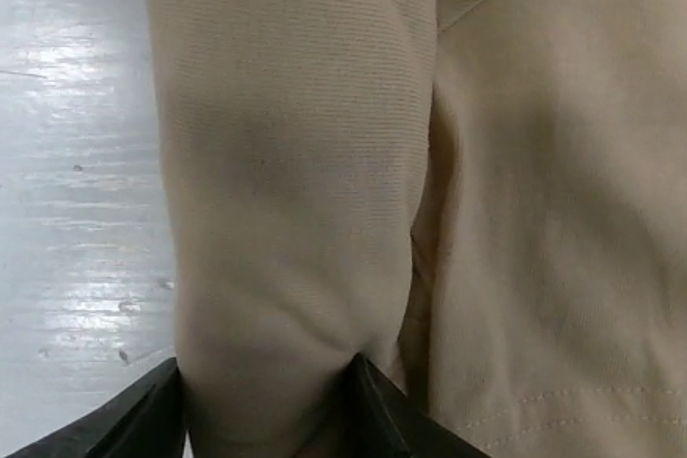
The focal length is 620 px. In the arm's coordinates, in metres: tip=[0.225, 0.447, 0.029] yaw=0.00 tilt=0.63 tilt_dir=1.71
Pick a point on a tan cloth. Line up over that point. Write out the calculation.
Tan cloth: pixel (579, 302)
Spot straight below the gripper: (267, 377)
Error right in the image ≈ 0.073 m
Error up in the image ≈ 0.018 m
Image right, in the arm's axes = (cos(yaw), sin(yaw)) = (cos(0.00), sin(0.00)) = (1.000, 0.000)
Image up, in the arm's axes = (-sin(yaw), cos(yaw)) = (0.000, 1.000)
Move = error right * image right + error up * image up = 0.073 * (1.000, 0.000) + 0.018 * (0.000, 1.000) = (0.073, 0.018) m
Target = tip + move = (0.225, 0.447) + (0.073, 0.018) = (0.298, 0.465) m
Distance to move = sqrt(0.073^2 + 0.018^2) = 0.075 m
Lined up before moving (within 0.02 m)? 0.075 >= 0.02, so no
